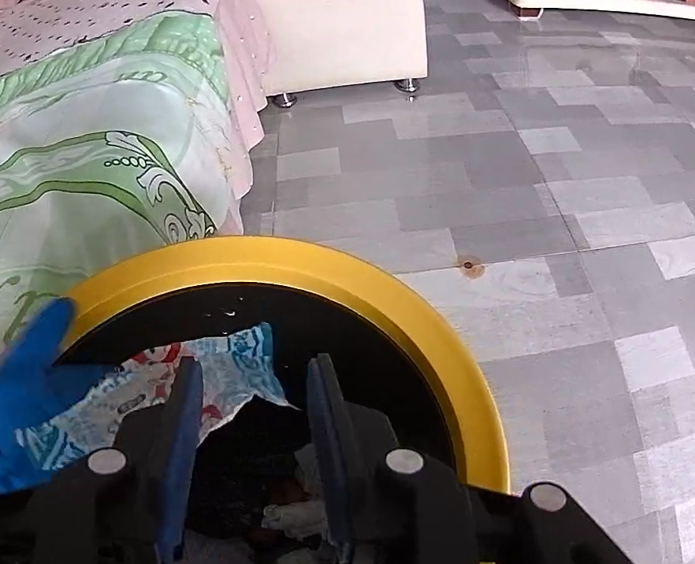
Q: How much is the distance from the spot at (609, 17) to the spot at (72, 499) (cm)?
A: 221.2 centimetres
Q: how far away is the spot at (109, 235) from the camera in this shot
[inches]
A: 13.8 inches
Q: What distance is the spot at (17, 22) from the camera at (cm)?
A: 103.6 centimetres
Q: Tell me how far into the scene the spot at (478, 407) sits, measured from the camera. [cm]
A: 20.4 centimetres
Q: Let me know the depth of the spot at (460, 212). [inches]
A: 38.1 inches
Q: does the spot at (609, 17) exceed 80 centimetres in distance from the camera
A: yes
